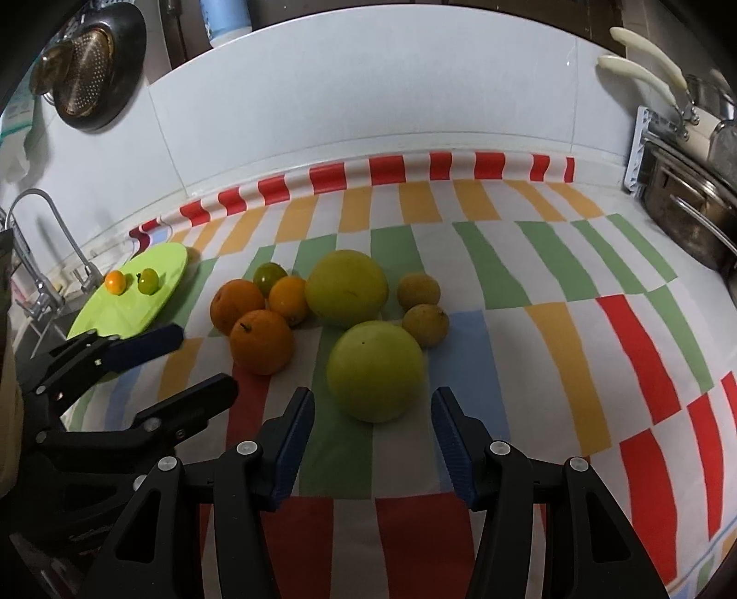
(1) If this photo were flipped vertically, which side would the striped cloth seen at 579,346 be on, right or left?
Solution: Right.
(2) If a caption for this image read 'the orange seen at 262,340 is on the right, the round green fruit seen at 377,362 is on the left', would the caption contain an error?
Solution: Yes.
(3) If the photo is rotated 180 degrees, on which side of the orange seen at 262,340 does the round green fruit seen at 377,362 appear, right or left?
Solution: Left.
